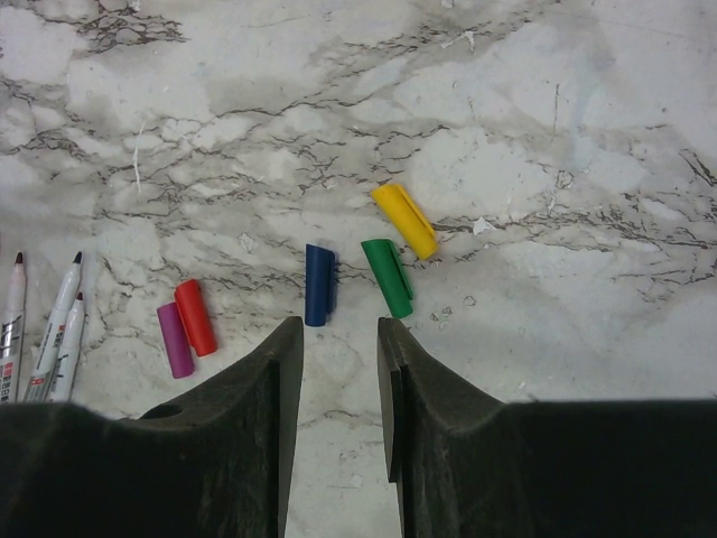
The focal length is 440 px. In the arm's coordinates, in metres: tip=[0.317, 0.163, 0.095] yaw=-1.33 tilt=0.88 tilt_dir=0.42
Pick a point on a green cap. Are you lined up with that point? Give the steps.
Green cap: at (382, 252)
Where the gripper would land if it went straight down: (378, 304)
Offset right in the picture ≈ 0.004 m
Offset up in the picture ≈ 0.026 m
Picture right, in the arm's axes = (cos(yaw), sin(yaw)) = (cos(-1.33), sin(-1.33)) = (0.238, -0.971)
Picture up, in the arm's axes = (-sin(yaw), cos(yaw)) = (0.971, 0.238)
Move = offset right × picture right + offset up × picture up = 0.004 × (0.238, -0.971) + 0.026 × (0.971, 0.238) = (0.026, 0.002) m
Goal = tip + move = (0.317, 0.163) + (0.026, 0.002) = (0.343, 0.165) m
Distance to move = √(0.026² + 0.002²) = 0.026 m
Lined up (within 0.02 m)? 0.026 ≥ 0.02, so no
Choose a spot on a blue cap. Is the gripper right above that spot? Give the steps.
Blue cap: at (319, 258)
Where the gripper would land if it went straight down: (378, 304)
Offset right in the picture ≈ -0.027 m
Offset up in the picture ≈ 0.023 m
Picture right, in the arm's axes = (cos(yaw), sin(yaw)) = (cos(-1.33), sin(-1.33)) = (0.238, -0.971)
Picture up, in the arm's axes = (-sin(yaw), cos(yaw)) = (0.971, 0.238)
Move = offset right × picture right + offset up × picture up = -0.027 × (0.238, -0.971) + 0.023 × (0.971, 0.238) = (0.016, 0.032) m
Goal = tip + move = (0.317, 0.163) + (0.016, 0.032) = (0.333, 0.195) m
Distance to move = √(0.016² + 0.032²) = 0.036 m
Lined up (within 0.02 m)? 0.036 ≥ 0.02, so no
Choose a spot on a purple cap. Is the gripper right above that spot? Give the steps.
Purple cap: at (170, 322)
Where the gripper would land if it went straight down: (378, 304)
Offset right in the picture ≈ -0.114 m
Offset up in the picture ≈ -0.010 m
Picture right, in the arm's axes = (cos(yaw), sin(yaw)) = (cos(-1.33), sin(-1.33)) = (0.238, -0.971)
Picture up, in the arm's axes = (-sin(yaw), cos(yaw)) = (0.971, 0.238)
Move = offset right × picture right + offset up × picture up = -0.114 × (0.238, -0.971) + (-0.010) × (0.971, 0.238) = (-0.037, 0.108) m
Goal = tip + move = (0.317, 0.163) + (-0.037, 0.108) = (0.280, 0.271) m
Distance to move = √((-0.037)² + 0.108²) = 0.114 m
Lined up (within 0.02 m)? 0.114 ≥ 0.02, so no
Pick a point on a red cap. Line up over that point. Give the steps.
Red cap: at (187, 294)
Where the gripper would land if it went straight down: (378, 304)
Offset right in the picture ≈ -0.102 m
Offset up in the picture ≈ 0.005 m
Picture right, in the arm's axes = (cos(yaw), sin(yaw)) = (cos(-1.33), sin(-1.33)) = (0.238, -0.971)
Picture up, in the arm's axes = (-sin(yaw), cos(yaw)) = (0.971, 0.238)
Move = offset right × picture right + offset up × picture up = -0.102 × (0.238, -0.971) + 0.005 × (0.971, 0.238) = (-0.019, 0.100) m
Goal = tip + move = (0.317, 0.163) + (-0.019, 0.100) = (0.298, 0.263) m
Distance to move = √((-0.019)² + 0.100²) = 0.102 m
Lined up already (within 0.02 m)? 0.102 ≥ 0.02, so no
